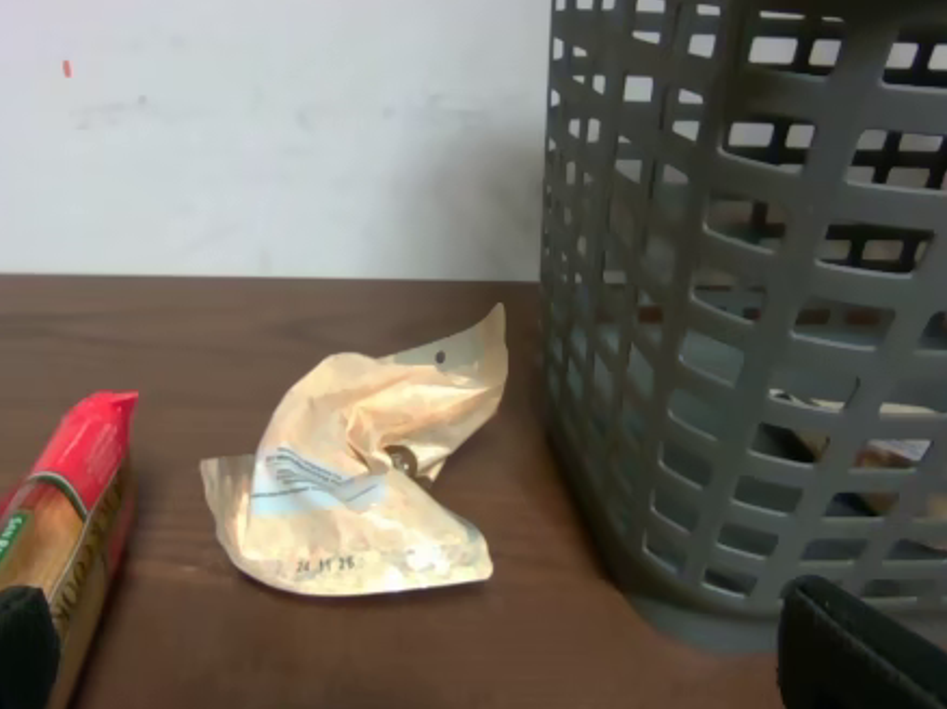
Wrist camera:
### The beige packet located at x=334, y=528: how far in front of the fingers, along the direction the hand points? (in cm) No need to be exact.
17

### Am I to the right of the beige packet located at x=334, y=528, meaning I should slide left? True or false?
True

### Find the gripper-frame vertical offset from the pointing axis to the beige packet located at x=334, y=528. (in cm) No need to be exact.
12 down

